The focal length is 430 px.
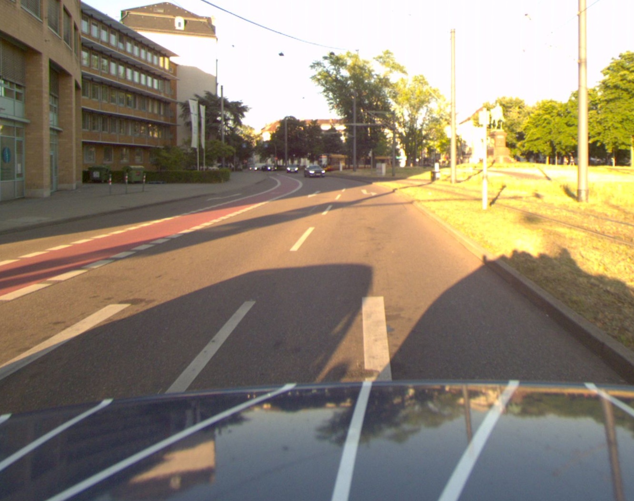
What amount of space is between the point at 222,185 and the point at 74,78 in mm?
12263

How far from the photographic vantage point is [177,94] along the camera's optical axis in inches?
2420

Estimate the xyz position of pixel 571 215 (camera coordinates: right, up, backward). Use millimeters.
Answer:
(7926, 1042, -12597)

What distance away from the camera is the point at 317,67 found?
205 ft

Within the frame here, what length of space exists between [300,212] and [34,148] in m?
14.1

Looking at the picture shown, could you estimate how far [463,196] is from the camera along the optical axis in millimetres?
20114

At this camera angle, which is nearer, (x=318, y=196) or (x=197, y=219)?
(x=197, y=219)

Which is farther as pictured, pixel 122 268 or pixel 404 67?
pixel 404 67

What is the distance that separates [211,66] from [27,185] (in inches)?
1845

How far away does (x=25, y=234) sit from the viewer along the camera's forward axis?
13.0 meters

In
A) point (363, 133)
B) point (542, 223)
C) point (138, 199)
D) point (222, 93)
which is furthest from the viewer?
point (363, 133)

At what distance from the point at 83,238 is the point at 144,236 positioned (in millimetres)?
1694

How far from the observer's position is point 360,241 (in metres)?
9.39

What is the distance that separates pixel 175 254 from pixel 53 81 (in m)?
21.8

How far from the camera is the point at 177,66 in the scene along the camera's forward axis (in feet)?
199

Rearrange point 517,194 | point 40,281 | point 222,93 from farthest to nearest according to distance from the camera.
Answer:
point 222,93, point 517,194, point 40,281

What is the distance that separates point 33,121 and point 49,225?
10.1 m

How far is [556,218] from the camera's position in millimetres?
11963

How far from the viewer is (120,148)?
48298 mm

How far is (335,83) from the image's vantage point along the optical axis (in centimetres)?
6887

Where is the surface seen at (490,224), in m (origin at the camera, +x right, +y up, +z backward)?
(4.43, 0.65, -10.58)

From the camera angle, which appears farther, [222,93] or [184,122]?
[184,122]

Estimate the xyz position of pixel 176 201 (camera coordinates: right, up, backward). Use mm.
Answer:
(-6725, 2576, -22195)
